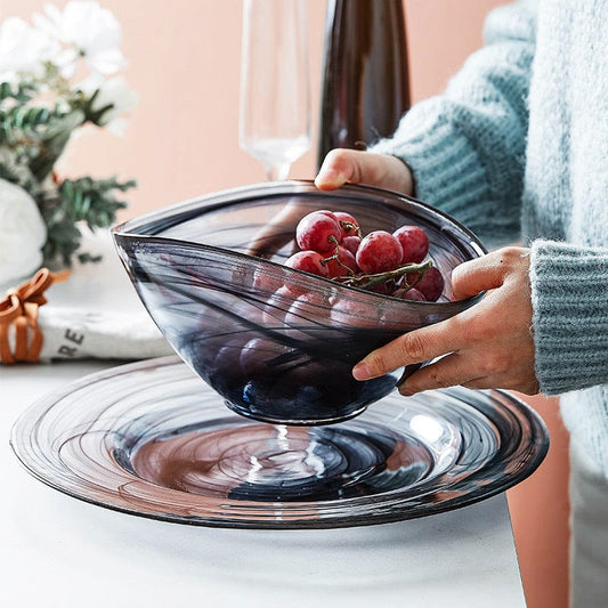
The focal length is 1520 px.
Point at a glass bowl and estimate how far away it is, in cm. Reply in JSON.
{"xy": [259, 318], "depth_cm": 83.8}
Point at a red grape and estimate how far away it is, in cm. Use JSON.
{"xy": [379, 252], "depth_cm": 88.4}
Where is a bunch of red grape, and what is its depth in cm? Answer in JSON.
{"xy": [366, 257], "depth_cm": 88.4}
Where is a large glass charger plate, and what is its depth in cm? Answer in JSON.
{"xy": [266, 462], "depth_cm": 87.9}
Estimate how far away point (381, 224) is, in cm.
100.0
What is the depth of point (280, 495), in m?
0.831
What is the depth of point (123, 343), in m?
1.121
